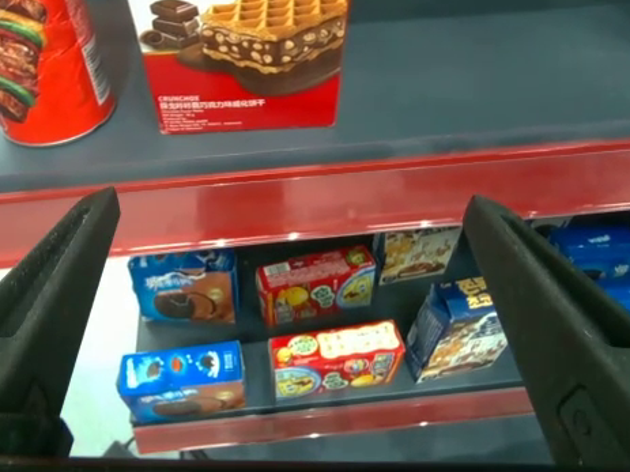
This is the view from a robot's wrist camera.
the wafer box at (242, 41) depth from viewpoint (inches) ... 7.9
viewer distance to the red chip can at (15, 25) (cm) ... 19.7
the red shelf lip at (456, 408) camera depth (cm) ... 53.4
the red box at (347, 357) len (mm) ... 146
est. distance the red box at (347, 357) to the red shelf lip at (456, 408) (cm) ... 17.1
